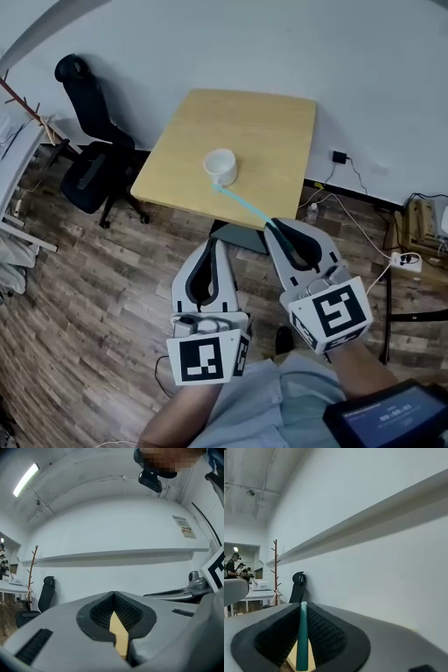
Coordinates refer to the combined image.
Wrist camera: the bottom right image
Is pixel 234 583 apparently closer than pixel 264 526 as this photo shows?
Yes

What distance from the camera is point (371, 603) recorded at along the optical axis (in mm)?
812

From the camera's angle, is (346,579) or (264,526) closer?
(346,579)

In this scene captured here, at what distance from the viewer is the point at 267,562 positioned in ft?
8.717

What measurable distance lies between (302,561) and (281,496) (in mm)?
1690

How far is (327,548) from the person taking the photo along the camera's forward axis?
1165 millimetres

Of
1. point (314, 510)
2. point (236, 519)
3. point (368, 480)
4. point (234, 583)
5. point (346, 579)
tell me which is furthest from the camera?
point (236, 519)

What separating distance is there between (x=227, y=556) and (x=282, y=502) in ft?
17.233

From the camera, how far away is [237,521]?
248.6cm

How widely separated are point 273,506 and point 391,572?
3207 mm

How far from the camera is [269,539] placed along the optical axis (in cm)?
262.0

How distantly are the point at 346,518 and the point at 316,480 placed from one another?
712 mm

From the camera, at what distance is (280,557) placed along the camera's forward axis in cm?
199.5

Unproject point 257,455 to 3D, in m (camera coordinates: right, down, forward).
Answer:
(-1.307, -1.973, 1.166)

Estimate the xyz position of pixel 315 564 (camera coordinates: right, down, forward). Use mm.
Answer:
(-246, 51, 1313)

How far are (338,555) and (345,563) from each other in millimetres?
107

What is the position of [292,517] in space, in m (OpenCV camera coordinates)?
(-0.632, -0.649, 1.490)

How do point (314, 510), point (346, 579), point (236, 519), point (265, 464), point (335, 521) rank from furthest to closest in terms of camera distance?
point (236, 519) > point (265, 464) > point (314, 510) > point (346, 579) > point (335, 521)

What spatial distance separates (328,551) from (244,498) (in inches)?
117.13

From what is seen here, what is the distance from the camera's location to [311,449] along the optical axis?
1.150 metres

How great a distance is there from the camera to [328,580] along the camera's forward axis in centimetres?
114.7

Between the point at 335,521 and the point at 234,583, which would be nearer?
the point at 234,583

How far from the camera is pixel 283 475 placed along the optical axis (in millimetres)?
1678
